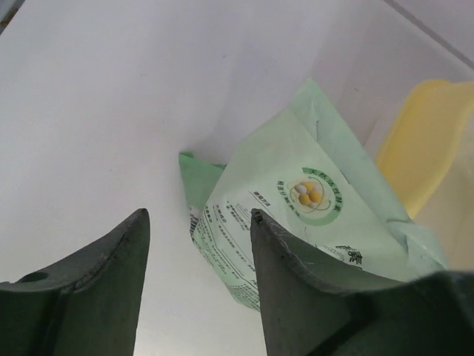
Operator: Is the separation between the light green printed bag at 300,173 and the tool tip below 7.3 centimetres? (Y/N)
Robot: N
